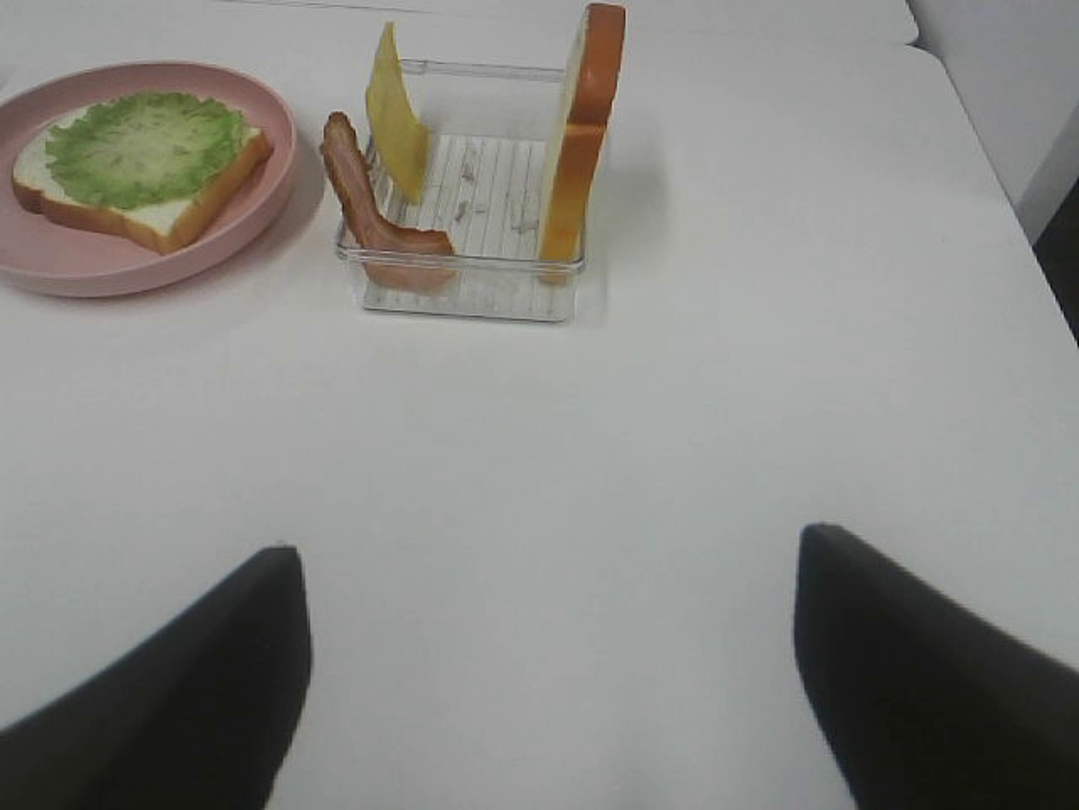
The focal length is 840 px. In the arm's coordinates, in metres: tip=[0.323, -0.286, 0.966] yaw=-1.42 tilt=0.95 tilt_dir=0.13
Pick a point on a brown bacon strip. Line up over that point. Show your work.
Brown bacon strip: at (346, 164)
Spot straight below the gripper: (505, 808)
Offset right in the picture ≈ -0.089 m
Offset up in the picture ≈ 0.295 m
Picture right, in the arm's axes = (cos(yaw), sin(yaw)) = (cos(-1.42), sin(-1.42)) = (0.150, -0.989)
Picture up, in the arm's axes = (-sin(yaw), cos(yaw)) = (0.989, 0.150)
Move = offset right × picture right + offset up × picture up = -0.089 × (0.150, -0.989) + 0.295 × (0.989, 0.150) = (0.278, 0.132) m
Target = tip + move = (0.323, -0.286) + (0.278, 0.132) = (0.601, -0.154) m
Distance to move = √(0.278² + 0.132²) = 0.308 m
Lined up before moving (within 0.02 m)? 0.308 ≥ 0.02, so no
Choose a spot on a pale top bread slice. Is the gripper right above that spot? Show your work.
Pale top bread slice: at (162, 226)
Spot straight below the gripper: (505, 808)
Offset right in the picture ≈ -0.198 m
Offset up in the picture ≈ 0.295 m
Picture right, in the arm's axes = (cos(yaw), sin(yaw)) = (cos(-1.42), sin(-1.42)) = (0.150, -0.989)
Picture up, in the arm's axes = (-sin(yaw), cos(yaw)) = (0.989, 0.150)
Move = offset right × picture right + offset up × picture up = -0.198 × (0.150, -0.989) + 0.295 × (0.989, 0.150) = (0.262, 0.240) m
Target = tip + move = (0.323, -0.286) + (0.262, 0.240) = (0.585, -0.046) m
Distance to move = √(0.262² + 0.240²) = 0.355 m
Lined up (within 0.02 m)? 0.355 ≥ 0.02, so no
